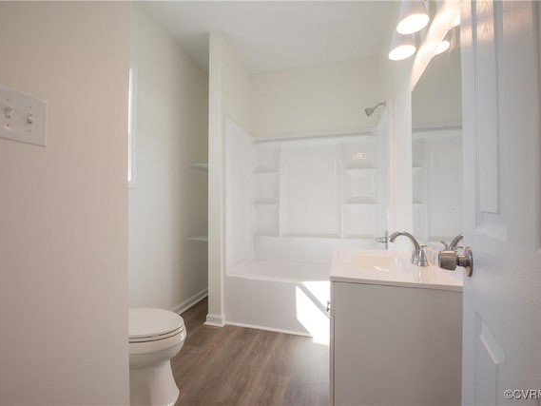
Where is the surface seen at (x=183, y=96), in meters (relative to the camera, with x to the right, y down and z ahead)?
(-0.97, -1.18, 2.69)

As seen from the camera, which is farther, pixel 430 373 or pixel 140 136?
pixel 140 136

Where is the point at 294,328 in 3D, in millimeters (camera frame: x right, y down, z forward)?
(201, 1095, 2163)

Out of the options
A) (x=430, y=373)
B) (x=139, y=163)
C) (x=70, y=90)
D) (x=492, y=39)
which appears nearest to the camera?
(x=492, y=39)

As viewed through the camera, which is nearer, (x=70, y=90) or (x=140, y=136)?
(x=70, y=90)

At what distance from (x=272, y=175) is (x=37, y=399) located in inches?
113

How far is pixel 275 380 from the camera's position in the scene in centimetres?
154

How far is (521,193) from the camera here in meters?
0.39

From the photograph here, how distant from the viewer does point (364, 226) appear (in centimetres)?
299

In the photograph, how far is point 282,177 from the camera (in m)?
3.21

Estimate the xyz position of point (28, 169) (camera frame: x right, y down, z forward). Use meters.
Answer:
(-0.57, -0.08, 0.55)

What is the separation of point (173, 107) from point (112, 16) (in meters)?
1.84

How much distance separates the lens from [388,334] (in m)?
1.01

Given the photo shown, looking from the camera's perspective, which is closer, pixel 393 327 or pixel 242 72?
pixel 393 327

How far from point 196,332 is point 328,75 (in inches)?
126

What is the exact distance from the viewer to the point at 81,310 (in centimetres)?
68

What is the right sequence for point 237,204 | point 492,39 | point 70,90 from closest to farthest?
point 492,39 < point 70,90 < point 237,204

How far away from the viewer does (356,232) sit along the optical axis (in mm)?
3015

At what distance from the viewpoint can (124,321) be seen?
0.84 meters

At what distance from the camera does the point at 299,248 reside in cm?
314

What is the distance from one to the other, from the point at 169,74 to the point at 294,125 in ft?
5.10

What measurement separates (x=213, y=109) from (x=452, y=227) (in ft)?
6.90

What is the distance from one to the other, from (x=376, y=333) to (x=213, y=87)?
237cm
